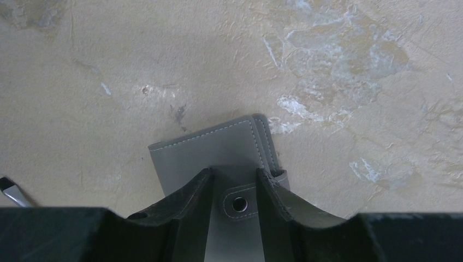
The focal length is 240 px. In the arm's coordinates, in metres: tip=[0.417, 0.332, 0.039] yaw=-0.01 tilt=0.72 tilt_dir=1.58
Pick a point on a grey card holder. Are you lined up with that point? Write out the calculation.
Grey card holder: pixel (230, 147)
Where the gripper would land, going straight down: (233, 173)
Error right in the image ≈ -0.001 m
Error up in the image ≈ 0.017 m
Image right, in the arm's axes = (cos(yaw), sin(yaw)) = (cos(-0.01), sin(-0.01)) = (1.000, -0.010)
Image up, in the arm's axes = (-sin(yaw), cos(yaw)) = (0.010, 1.000)
Move = error right × image right + error up × image up = -0.001 × (1.000, -0.010) + 0.017 × (0.010, 1.000) = (-0.001, 0.017) m
Goal = tip + move = (0.417, 0.332) + (-0.001, 0.017) = (0.416, 0.349) m
Length of the move = √((-0.001)² + 0.017²) = 0.017 m
Lined up (within 0.02 m)? 0.017 < 0.02, so yes
